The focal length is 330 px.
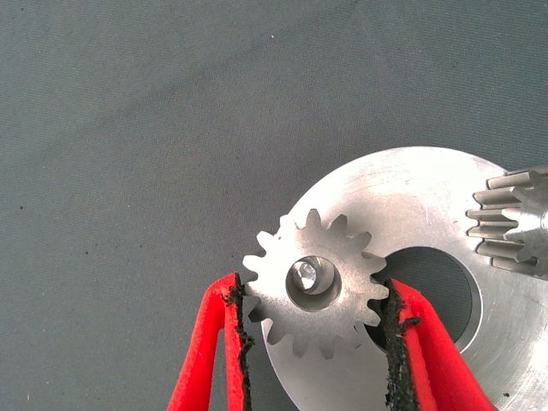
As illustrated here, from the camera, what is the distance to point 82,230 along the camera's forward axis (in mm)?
154

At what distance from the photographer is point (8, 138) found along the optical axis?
15.8cm

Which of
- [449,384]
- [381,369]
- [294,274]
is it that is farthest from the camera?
[381,369]

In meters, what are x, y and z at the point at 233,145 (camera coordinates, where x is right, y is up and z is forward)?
(-0.021, 0.029, 0.151)

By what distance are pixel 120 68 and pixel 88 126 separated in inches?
1.23

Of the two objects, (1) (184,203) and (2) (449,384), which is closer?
(2) (449,384)

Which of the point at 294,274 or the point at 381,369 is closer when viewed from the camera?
the point at 294,274

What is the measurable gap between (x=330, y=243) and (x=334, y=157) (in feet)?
0.217

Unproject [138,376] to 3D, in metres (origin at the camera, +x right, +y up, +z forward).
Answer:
(-0.065, -0.076, 0.150)

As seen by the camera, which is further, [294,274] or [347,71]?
[347,71]

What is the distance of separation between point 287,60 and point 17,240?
0.500ft

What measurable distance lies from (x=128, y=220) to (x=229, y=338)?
0.318ft

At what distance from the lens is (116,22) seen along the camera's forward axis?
0.514 feet

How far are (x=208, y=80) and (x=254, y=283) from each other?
0.104 metres

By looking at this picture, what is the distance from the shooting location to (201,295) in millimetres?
150

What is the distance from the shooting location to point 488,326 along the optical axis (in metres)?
0.136

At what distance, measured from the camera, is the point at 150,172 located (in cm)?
15.3

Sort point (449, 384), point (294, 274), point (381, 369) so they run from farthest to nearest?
point (381, 369)
point (294, 274)
point (449, 384)

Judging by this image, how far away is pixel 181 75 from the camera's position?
6.05 inches

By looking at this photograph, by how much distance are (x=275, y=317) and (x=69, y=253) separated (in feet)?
0.382

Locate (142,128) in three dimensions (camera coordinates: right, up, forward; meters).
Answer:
(-0.064, 0.037, 0.154)

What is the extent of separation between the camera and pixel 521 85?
0.478 feet

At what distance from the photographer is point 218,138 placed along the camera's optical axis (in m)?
0.152
